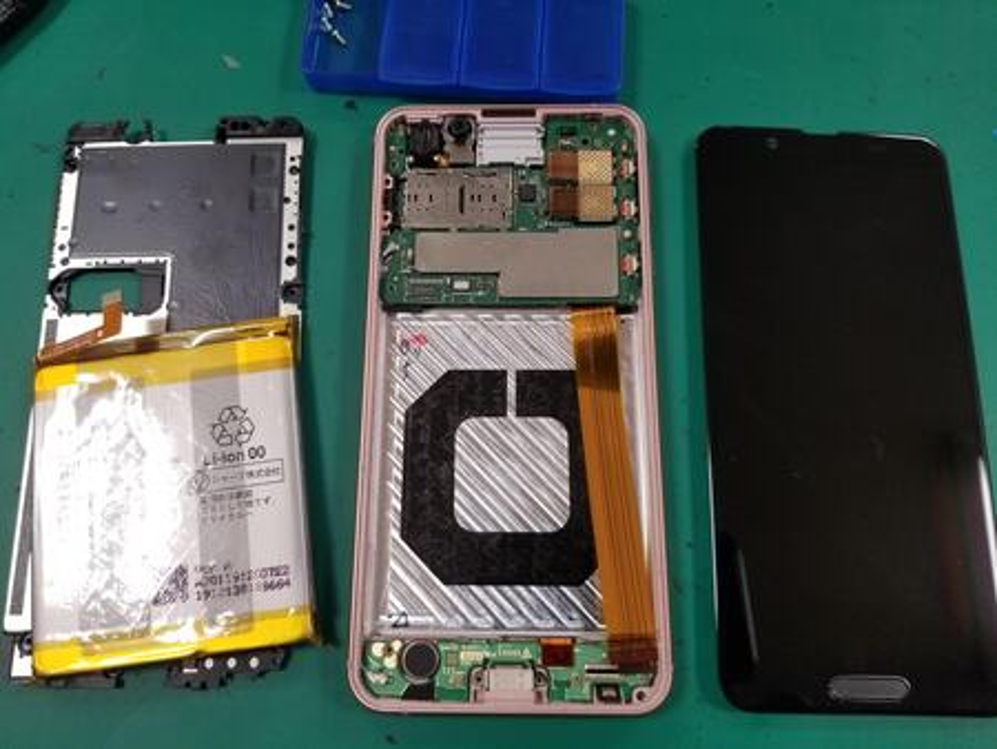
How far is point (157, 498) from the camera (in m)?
0.182
